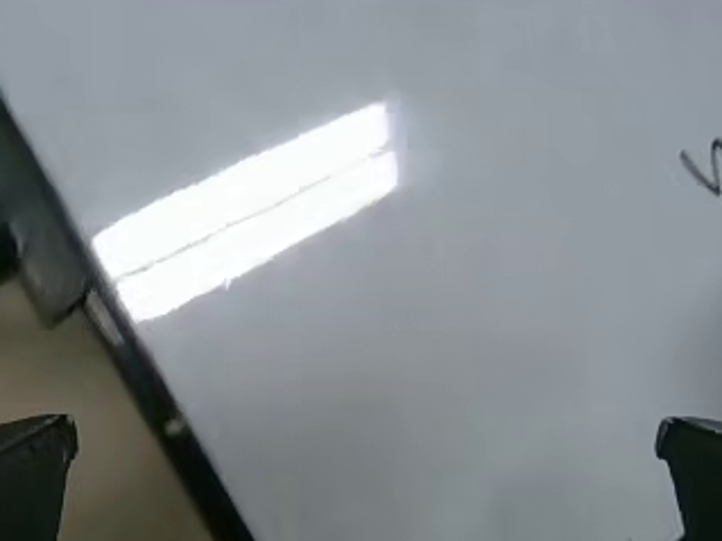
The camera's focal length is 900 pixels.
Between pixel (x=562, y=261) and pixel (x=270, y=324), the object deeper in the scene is pixel (x=562, y=261).
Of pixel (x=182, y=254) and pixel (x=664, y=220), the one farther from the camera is pixel (x=664, y=220).
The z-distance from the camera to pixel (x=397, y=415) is 146 millimeters.
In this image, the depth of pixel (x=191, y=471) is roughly 129 millimeters.
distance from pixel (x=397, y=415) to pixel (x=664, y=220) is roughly 75 millimeters
